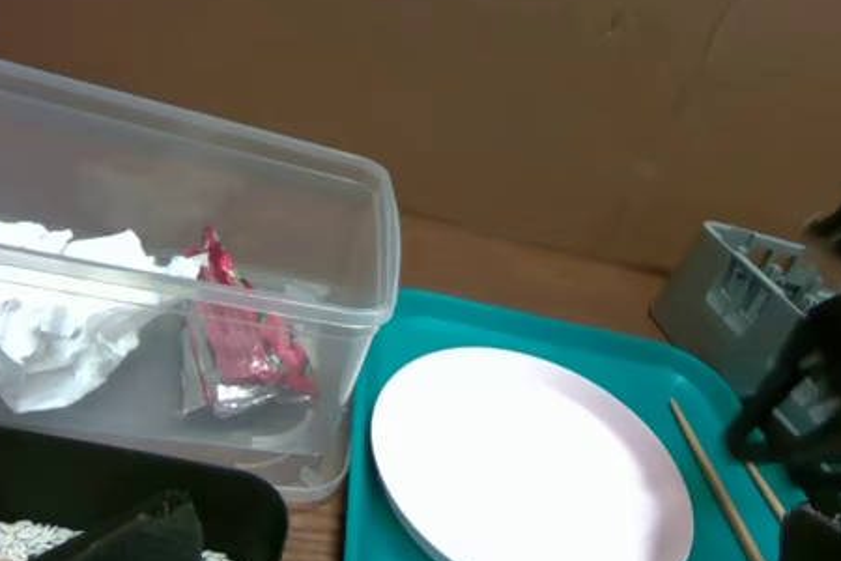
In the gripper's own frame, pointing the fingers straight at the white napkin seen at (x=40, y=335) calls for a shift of 18.4 cm left and 4.5 cm down.
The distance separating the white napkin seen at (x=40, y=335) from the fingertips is 23.8 cm.
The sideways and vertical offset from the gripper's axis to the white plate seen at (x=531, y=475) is 2.2 cm right and 16.7 cm down.
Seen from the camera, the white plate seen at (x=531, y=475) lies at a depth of 34.9 cm.
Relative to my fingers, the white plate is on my right.
